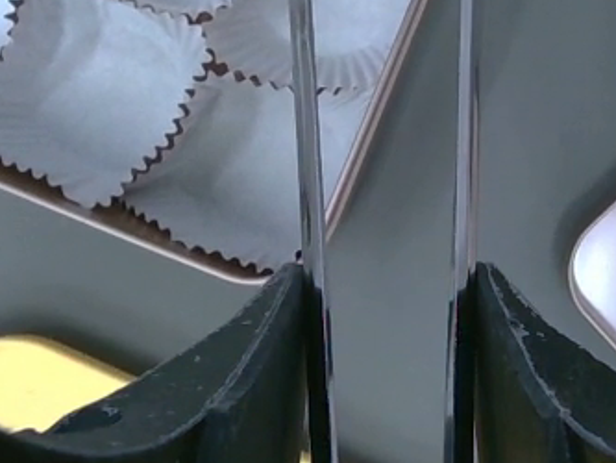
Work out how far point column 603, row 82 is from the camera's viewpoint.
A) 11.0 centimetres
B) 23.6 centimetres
B)
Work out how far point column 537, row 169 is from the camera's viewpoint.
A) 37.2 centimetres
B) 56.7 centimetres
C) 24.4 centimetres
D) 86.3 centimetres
C)
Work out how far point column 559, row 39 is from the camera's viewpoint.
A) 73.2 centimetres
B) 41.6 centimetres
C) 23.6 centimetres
C)
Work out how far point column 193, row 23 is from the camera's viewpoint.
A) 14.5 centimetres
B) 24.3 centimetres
B)
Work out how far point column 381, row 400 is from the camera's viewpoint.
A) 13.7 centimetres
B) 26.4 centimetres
B)
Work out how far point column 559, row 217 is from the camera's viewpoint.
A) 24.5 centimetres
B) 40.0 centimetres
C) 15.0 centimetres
A)
